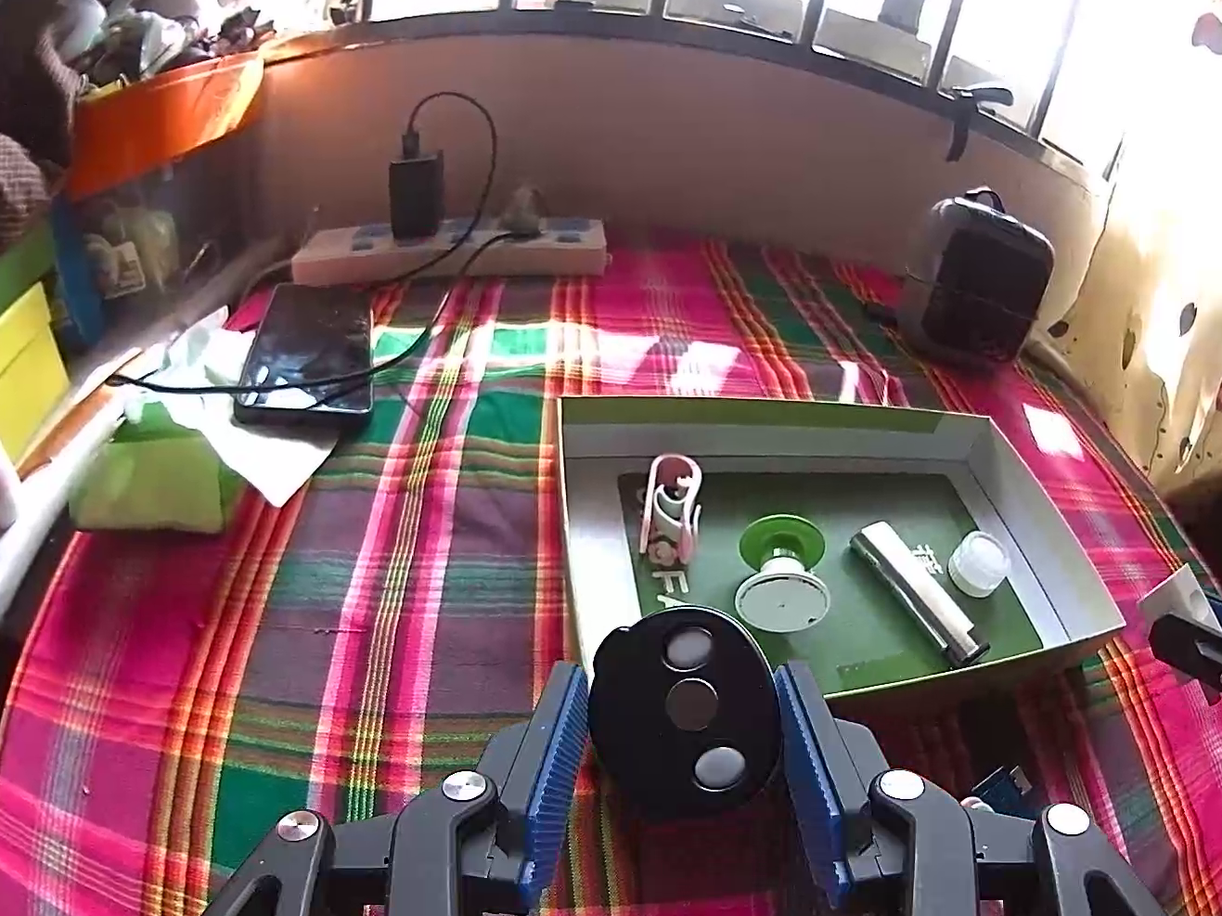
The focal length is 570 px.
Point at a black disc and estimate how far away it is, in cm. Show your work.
Location: (685, 712)
Endpoints: (590, 731), (775, 694)
Size in the image = √((775 − 590)² + (731 − 694)²) = 189 px
Actual size ≈ 3.9 cm
Distance from the camera = focal length × actual size / size in the image = 570 × 3.9 / 189 = 11.8 cm
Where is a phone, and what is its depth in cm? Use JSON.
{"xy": [314, 331], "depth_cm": 27.5}
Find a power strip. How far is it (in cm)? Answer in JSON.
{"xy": [572, 243], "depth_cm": 39.3}
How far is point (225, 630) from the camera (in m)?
0.170
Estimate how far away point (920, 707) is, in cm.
19.1
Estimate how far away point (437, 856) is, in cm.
6.2
